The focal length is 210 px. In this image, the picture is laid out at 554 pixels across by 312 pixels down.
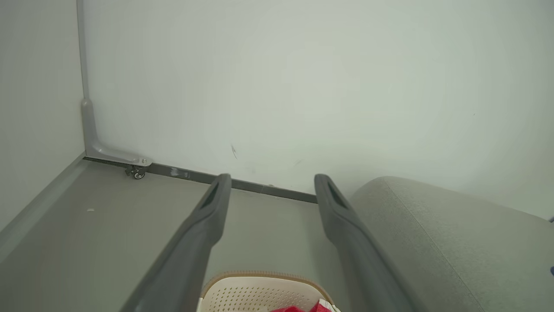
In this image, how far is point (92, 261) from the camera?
505 millimetres

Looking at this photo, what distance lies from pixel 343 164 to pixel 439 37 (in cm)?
53.6

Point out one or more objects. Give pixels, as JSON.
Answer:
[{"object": "red clothing", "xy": [318, 309]}]

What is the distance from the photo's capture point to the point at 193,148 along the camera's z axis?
31.41 inches

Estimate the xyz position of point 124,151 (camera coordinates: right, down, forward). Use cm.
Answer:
(-56.6, -5.0, 75.9)

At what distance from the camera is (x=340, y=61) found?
67.2cm

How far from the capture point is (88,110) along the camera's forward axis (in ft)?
2.10

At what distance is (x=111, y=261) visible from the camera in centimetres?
52.2

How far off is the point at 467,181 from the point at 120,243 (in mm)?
1483

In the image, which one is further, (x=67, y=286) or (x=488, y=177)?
(x=488, y=177)

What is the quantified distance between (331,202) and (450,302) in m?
0.52

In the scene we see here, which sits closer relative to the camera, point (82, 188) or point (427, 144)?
point (82, 188)

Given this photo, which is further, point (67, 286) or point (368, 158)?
point (368, 158)

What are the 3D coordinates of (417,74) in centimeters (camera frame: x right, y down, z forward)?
(48.3, -31.4, 70.8)

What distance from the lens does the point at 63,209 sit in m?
0.57

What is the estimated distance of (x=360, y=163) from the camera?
911mm

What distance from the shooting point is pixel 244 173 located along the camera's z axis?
88.6 centimetres

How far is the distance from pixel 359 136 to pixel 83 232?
0.96 m
